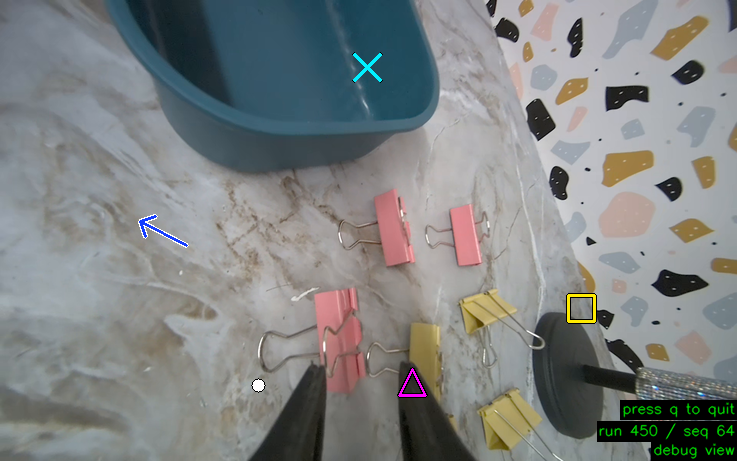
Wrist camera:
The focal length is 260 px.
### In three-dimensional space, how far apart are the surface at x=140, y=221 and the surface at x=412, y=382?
14.0 cm

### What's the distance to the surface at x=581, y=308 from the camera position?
34.3 cm

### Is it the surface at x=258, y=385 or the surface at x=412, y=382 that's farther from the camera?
the surface at x=258, y=385

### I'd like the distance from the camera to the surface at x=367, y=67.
22.4 cm

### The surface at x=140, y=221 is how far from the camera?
12.5 cm

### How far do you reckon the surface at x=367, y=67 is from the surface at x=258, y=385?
23.3 cm

